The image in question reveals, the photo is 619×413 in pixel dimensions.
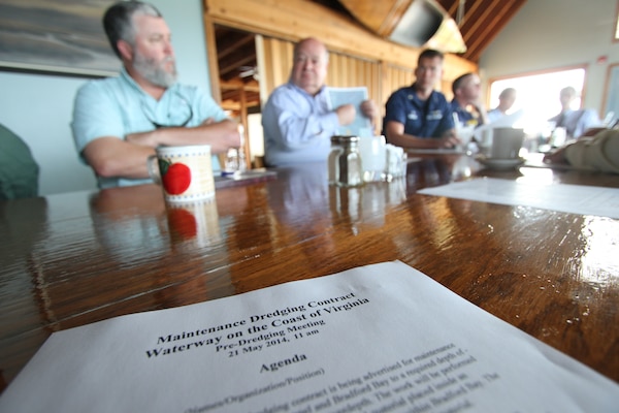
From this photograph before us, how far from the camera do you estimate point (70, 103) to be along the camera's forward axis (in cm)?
169

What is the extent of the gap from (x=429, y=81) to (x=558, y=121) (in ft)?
8.62

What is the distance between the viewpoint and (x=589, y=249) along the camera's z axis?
0.83ft

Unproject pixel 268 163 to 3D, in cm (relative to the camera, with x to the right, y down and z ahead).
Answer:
(-24, -25, 172)

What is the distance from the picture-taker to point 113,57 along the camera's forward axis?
5.68 feet

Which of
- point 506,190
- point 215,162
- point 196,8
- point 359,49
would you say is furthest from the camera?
point 359,49

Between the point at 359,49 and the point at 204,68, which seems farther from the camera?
the point at 359,49

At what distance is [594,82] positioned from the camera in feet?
16.4

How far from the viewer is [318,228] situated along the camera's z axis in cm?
35

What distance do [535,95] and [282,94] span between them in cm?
644

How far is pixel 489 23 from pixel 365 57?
3255mm

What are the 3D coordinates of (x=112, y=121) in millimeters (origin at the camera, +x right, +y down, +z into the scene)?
(-714, -309, 1081)

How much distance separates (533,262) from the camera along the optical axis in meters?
0.23

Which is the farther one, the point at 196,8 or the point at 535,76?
the point at 535,76

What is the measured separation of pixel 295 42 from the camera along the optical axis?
3.04m

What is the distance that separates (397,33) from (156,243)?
3.56 metres

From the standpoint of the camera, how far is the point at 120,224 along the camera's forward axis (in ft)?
1.38

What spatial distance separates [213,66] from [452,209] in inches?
91.2

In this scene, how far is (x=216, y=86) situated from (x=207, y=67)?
0.45 feet

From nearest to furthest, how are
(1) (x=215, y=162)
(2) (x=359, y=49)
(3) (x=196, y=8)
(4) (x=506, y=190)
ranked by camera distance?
(4) (x=506, y=190), (1) (x=215, y=162), (3) (x=196, y=8), (2) (x=359, y=49)

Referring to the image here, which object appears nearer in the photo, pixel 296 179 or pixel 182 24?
pixel 296 179

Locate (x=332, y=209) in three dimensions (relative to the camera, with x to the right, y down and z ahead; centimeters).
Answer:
(3, 0, 43)

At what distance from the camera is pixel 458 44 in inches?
138
